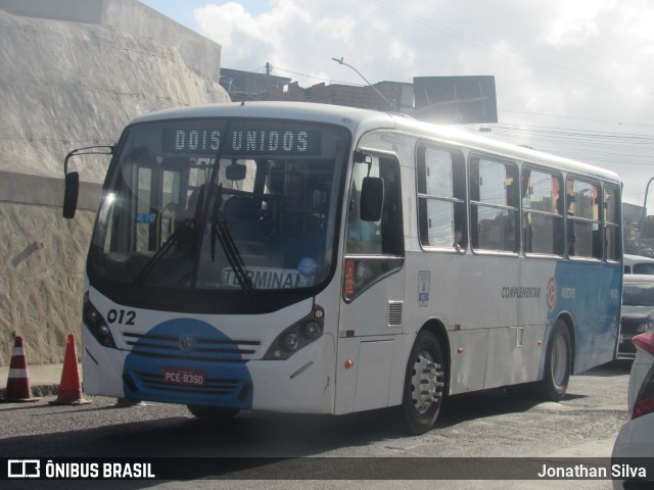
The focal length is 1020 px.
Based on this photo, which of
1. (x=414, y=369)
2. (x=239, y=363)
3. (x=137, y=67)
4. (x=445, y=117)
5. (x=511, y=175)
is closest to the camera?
(x=239, y=363)

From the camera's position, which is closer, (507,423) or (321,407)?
(321,407)

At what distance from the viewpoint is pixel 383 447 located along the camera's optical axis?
8.88 m

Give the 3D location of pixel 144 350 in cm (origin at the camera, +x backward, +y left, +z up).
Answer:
(-833, 148, -86)

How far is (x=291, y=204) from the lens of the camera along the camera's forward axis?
8.35 m

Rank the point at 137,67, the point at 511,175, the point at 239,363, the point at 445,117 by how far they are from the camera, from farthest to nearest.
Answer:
the point at 445,117 > the point at 137,67 > the point at 511,175 > the point at 239,363

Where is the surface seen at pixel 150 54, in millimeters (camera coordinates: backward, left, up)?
(-24141, 4155, 4492)

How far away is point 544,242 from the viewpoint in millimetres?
12594

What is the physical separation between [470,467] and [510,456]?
2.18 feet

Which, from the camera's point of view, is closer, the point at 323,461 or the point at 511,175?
the point at 323,461

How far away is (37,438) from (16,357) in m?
2.91

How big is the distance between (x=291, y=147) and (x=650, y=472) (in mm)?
4602

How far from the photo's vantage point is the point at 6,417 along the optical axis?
10305 mm

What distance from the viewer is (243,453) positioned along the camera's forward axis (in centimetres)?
836

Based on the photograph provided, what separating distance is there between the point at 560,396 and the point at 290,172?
6304mm

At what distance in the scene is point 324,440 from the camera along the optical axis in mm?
9234

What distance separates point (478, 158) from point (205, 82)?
56.0ft

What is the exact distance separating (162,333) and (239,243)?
953mm

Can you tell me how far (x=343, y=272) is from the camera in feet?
27.1

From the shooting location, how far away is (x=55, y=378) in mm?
13391

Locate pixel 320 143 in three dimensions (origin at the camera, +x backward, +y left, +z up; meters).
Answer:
(-8.52, 0.06, 0.85)

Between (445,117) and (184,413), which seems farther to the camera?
(445,117)

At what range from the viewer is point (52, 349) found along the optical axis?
15.4 metres
